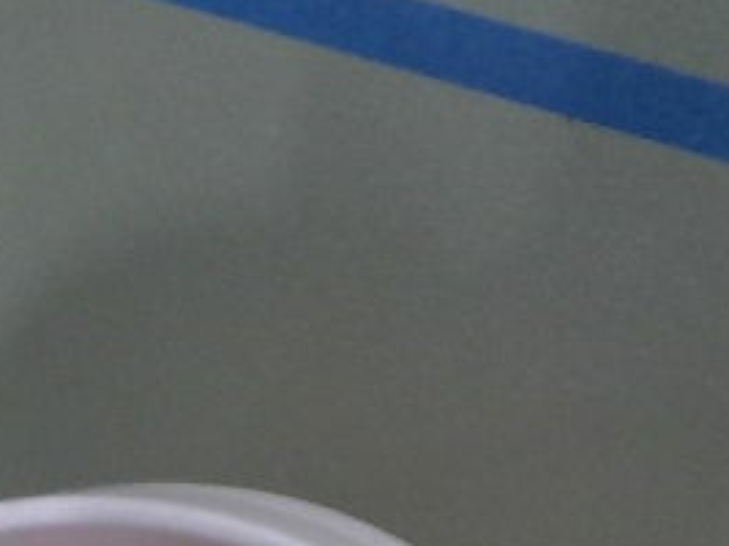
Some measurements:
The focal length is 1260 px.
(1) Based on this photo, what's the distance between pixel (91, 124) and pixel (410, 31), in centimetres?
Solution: 5.0 centimetres.
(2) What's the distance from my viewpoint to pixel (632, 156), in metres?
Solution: 0.177 metres.
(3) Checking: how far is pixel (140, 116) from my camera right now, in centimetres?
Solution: 19.4 centimetres.
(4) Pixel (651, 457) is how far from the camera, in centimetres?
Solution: 18.0 centimetres.
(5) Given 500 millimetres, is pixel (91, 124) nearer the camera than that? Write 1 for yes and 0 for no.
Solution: 1
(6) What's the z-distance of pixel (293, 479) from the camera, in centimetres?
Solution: 19.4 centimetres.
